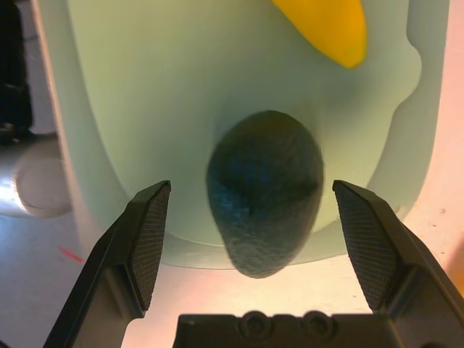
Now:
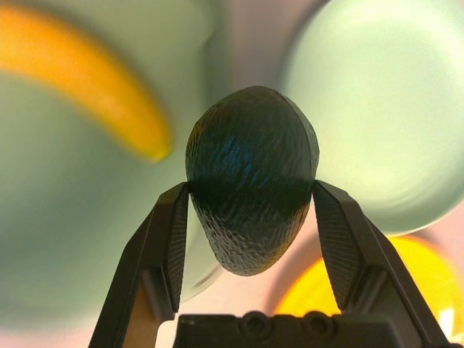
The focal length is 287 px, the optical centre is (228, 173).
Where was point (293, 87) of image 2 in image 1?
out of view
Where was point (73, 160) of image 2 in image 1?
[258, 63]
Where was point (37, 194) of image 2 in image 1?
[214, 106]
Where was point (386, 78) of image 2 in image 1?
out of view
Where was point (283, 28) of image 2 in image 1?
out of view
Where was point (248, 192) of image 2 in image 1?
moved
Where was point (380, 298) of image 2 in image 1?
on the gripper
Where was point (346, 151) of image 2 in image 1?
out of view
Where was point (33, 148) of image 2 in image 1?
[214, 48]
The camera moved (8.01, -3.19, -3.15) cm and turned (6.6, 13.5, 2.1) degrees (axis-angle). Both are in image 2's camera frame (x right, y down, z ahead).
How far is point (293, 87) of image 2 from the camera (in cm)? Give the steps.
In image 1: out of view, so can't triangulate
Depth by eye ≈ 20.8 cm
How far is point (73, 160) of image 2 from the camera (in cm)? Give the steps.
In image 1: (258, 63)
Lens distortion: small
Corrected for the turn = (258, 63) rotated by (-6.6, -13.5, -2.1) degrees = (187, 99)
Shift in x = 187 - 73 = 114 px
Pixels from centre = 187 - 228 = -41 px
Depth = (focal length * move right - pixels from centre * move ahead) / shift = (287 * 8.01 - (-41) * (-3.15)) / 114 = (2298.87 - 129.15) / 114 = 2169.72 / 114 = 19.0 cm
